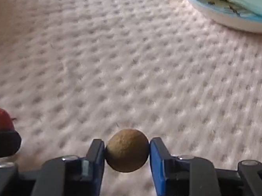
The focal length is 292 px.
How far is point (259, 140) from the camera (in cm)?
21.3
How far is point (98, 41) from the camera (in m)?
0.336
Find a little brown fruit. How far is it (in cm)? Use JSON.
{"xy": [126, 155], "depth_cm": 13.3}
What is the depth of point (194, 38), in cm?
33.5
